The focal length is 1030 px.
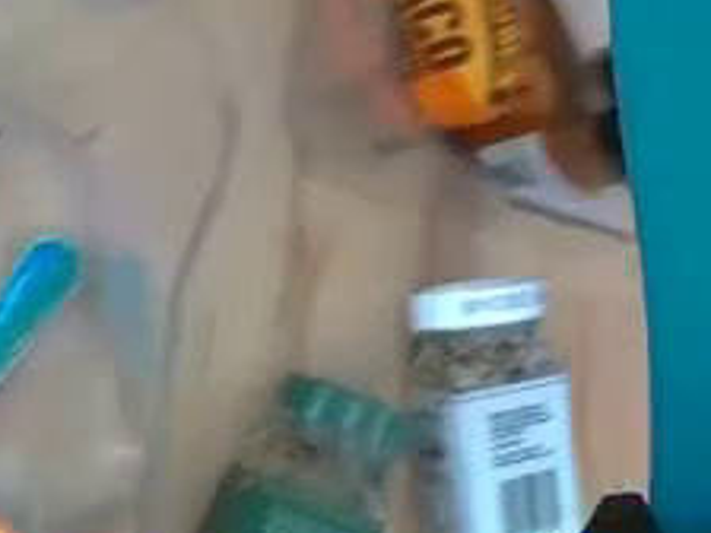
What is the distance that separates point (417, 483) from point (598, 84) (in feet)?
0.516

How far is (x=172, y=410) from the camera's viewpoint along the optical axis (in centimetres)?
33.0

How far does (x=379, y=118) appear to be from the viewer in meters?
0.360

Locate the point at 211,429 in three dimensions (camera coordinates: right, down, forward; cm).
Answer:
(-4.3, 5.1, 33.5)

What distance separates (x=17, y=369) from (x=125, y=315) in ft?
0.107

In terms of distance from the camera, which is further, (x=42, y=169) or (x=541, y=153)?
(x=42, y=169)

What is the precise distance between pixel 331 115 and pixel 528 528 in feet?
0.494

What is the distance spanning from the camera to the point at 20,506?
1.027ft

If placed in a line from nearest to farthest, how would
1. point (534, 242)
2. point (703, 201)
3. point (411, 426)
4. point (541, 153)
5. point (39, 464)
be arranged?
point (703, 201) → point (541, 153) → point (39, 464) → point (411, 426) → point (534, 242)

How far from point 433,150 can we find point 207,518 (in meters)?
0.145

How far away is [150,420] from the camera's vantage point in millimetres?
328

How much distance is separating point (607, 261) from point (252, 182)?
0.141m

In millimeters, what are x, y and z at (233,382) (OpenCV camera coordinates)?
(-37, 37, 338)

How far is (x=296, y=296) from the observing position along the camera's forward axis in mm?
347

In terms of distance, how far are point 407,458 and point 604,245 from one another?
0.378 feet

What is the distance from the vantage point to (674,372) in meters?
0.091

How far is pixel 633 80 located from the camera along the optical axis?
89 millimetres

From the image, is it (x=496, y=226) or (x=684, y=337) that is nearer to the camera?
(x=684, y=337)

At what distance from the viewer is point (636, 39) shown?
0.288ft

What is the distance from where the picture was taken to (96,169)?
0.326m

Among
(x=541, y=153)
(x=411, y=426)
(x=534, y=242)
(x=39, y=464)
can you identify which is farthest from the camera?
(x=534, y=242)

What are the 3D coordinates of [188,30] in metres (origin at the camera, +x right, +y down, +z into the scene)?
(-0.048, -0.071, 0.338)

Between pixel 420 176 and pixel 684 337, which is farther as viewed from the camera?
pixel 420 176
